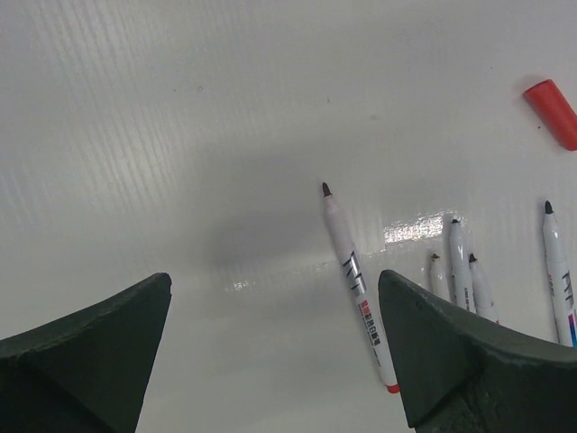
Can you tell how far the point at (174,270) is from the camera? Roughly is fine. Spell it out.
eighteen centimetres
The point at (22,384) and the point at (49,314): which one is nearer to the camera?
the point at (22,384)
How far apart, point to point, are the point at (277,258) and the point at (531,354)? Roughly is fine. Spell it out.
thirteen centimetres
Would you say the point at (100,401) or the point at (277,258) is farther from the camera?
the point at (277,258)
Need the closer of the point at (531,354) and the point at (407,363) to the camera.
the point at (531,354)
Please determine how far apart the point at (22,384) and the point at (407,363) are. Roughly is fine. Spell it out.
ten centimetres
What's the as-the-crow-flies distance from the point at (174,270) to the point at (100,401)? Roughly is fine. Spell it out.
ten centimetres
